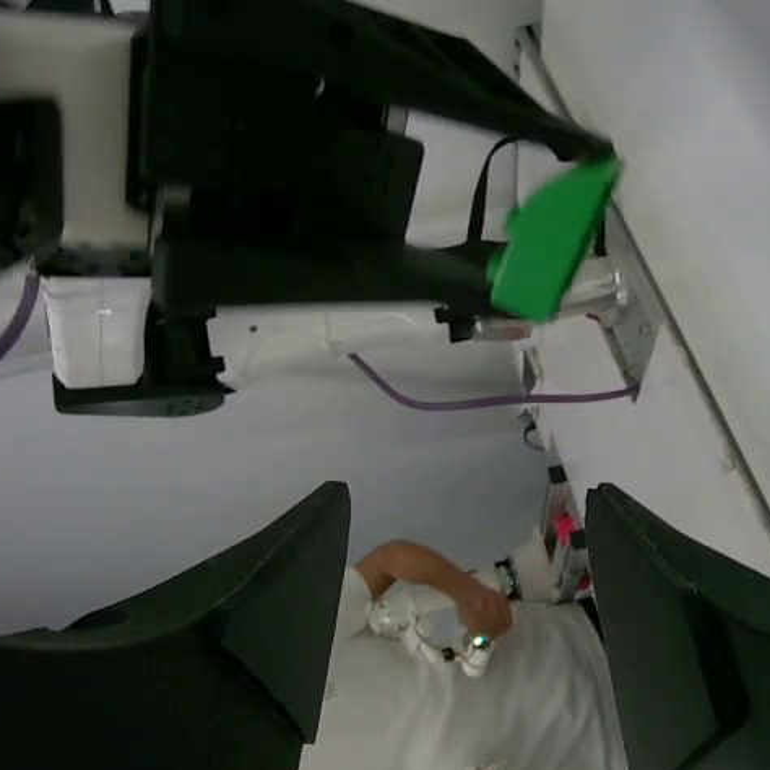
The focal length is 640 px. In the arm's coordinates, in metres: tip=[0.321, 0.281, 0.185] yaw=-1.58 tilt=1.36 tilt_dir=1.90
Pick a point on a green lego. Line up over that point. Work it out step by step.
Green lego: pixel (553, 231)
Going straight down, the gripper lands: right of the image
Gap right in the image ≈ -0.073 m
Gap up in the image ≈ -0.010 m
Image right, in the arm's axes = (cos(yaw), sin(yaw)) = (cos(-1.58), sin(-1.58)) = (-0.009, -1.000)
Image up, in the arm's axes = (-sin(yaw), cos(yaw)) = (1.000, -0.009)
Move = gap right · image right + gap up · image up = -0.073 · (-0.009, -1.000) + (-0.010) · (1.000, -0.009) = (-0.009, 0.073) m
Target = tip + move = (0.321, 0.281) + (-0.009, 0.073) = (0.312, 0.354) m
Distance to move = √((-0.009)² + 0.073²) = 0.074 m
Lined up before moving (within 0.02 m)? 0.074 ≥ 0.02, so no
